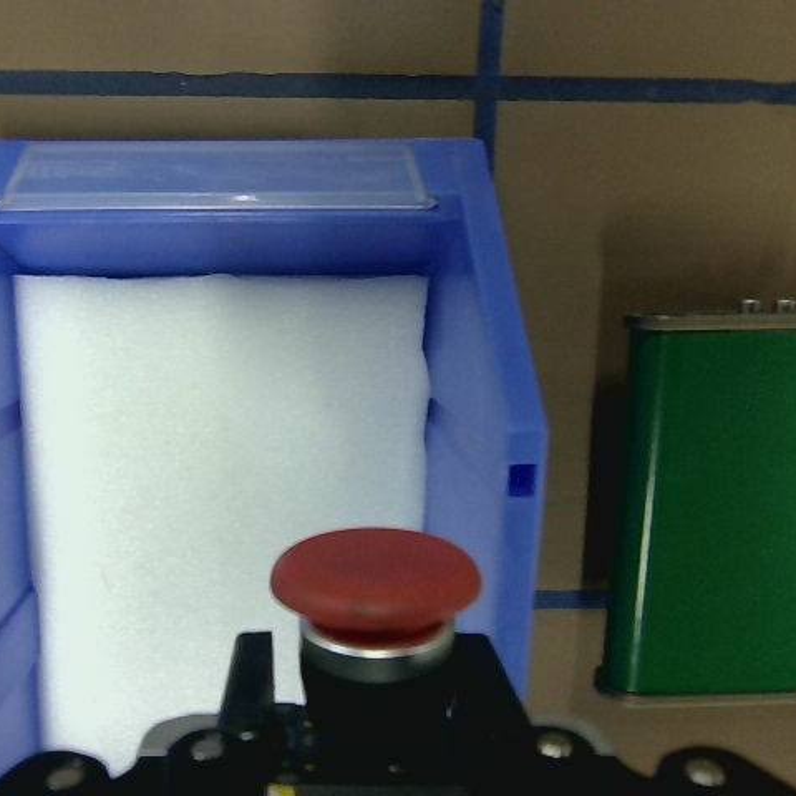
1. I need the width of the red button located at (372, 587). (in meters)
It's about 0.036m across.
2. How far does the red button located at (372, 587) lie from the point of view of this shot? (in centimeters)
It's roughly 12.7cm from the lens.
